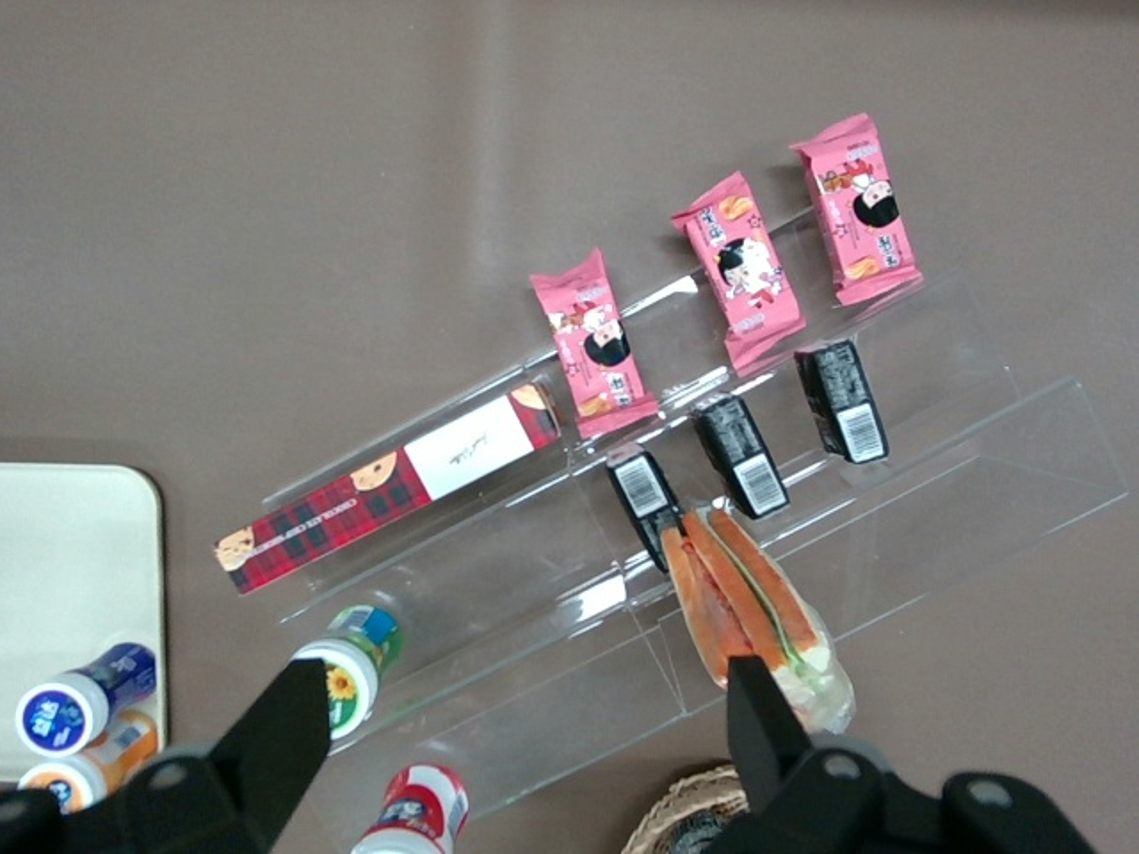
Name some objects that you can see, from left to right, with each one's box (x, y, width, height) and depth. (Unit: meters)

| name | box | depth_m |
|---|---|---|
| white tray | [0, 463, 167, 318] | 0.558 |
| plastic bottle | [16, 642, 141, 116] | 0.483 |
| plastic bottle | [20, 710, 138, 105] | 0.488 |
| red plaid cookie box | [215, 383, 346, 211] | 0.433 |
| plastic bottle | [294, 605, 108, 135] | 0.414 |
| plastic bottle | [351, 765, 119, 89] | 0.368 |
| pink snack packet | [530, 247, 128, 191] | 0.470 |
| small black box | [607, 445, 75, 128] | 0.402 |
| wicker basket | [621, 765, 126, 89] | 0.513 |
| wrapped sandwich | [660, 509, 194, 224] | 0.329 |
| pink snack packet | [671, 173, 133, 197] | 0.465 |
| small black box | [694, 395, 94, 125] | 0.398 |
| pink snack packet | [790, 114, 132, 190] | 0.462 |
| small black box | [796, 340, 92, 124] | 0.397 |

